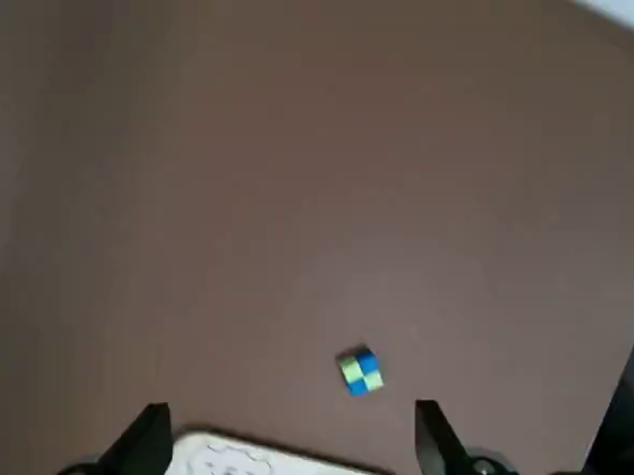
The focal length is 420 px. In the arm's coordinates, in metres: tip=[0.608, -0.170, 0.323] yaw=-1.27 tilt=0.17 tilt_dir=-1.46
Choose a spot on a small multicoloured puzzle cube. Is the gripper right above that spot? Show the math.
Small multicoloured puzzle cube: pixel (359, 368)
Where the gripper would land: (265, 266)
Gap right in the picture ≈ 0.104 m
Gap up in the picture ≈ -0.122 m
Picture right, in the arm's axes = (cos(yaw), sin(yaw)) = (cos(-1.27), sin(-1.27)) = (0.296, -0.955)
Picture up, in the arm's axes = (-sin(yaw), cos(yaw)) = (0.955, 0.296)
Move = gap right * picture right + gap up * picture up = 0.104 * (0.296, -0.955) + (-0.122) * (0.955, 0.296) = (-0.086, -0.135) m
New position = tip + move = (0.608, -0.170) + (-0.086, -0.135) = (0.522, -0.305) m
Length of the move = sqrt((-0.086)^2 + (-0.135)^2) = 0.160 m
Lined up (within 0.02 m)? 0.160 >= 0.02, so no
